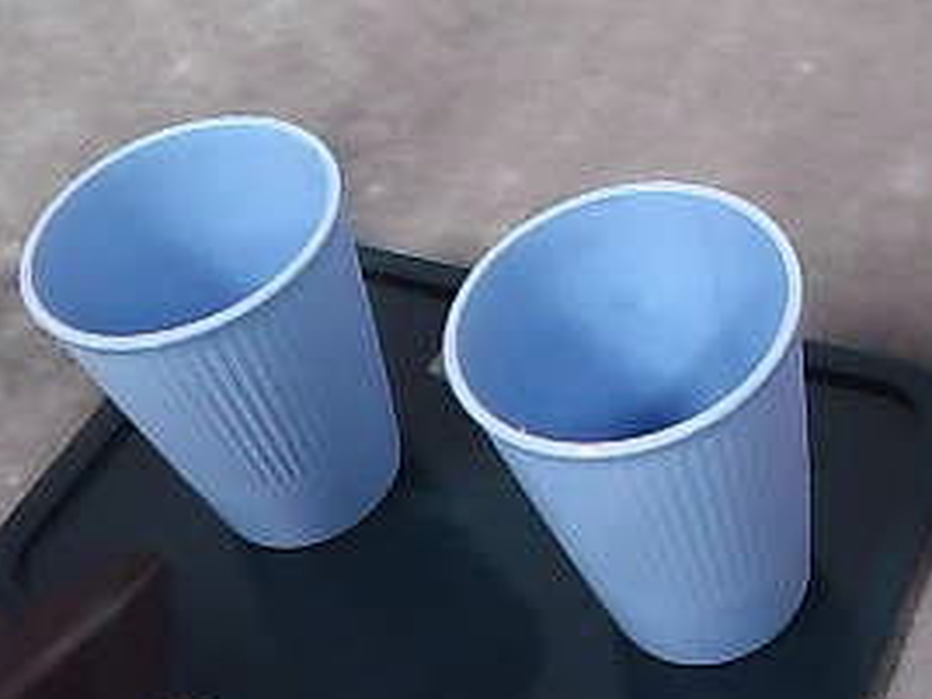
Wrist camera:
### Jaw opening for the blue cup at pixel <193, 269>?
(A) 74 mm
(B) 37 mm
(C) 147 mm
A

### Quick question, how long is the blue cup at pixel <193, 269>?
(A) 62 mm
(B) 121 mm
B

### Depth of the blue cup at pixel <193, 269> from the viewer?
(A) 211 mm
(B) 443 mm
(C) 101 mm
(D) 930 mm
B

